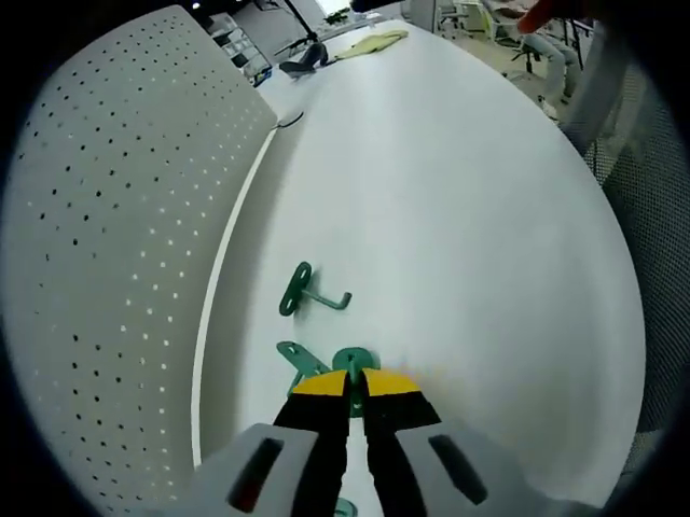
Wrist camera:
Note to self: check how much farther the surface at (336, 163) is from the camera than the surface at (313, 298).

By about 60 mm.

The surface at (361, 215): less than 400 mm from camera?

Yep

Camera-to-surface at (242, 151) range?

287 mm, roughly.

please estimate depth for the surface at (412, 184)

Around 180 mm.

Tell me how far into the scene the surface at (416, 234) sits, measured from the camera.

The surface at (416, 234) sits about 160 mm away.

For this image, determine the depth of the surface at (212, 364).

Around 191 mm.

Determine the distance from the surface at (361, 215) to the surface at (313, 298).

That's roughly 78 mm.

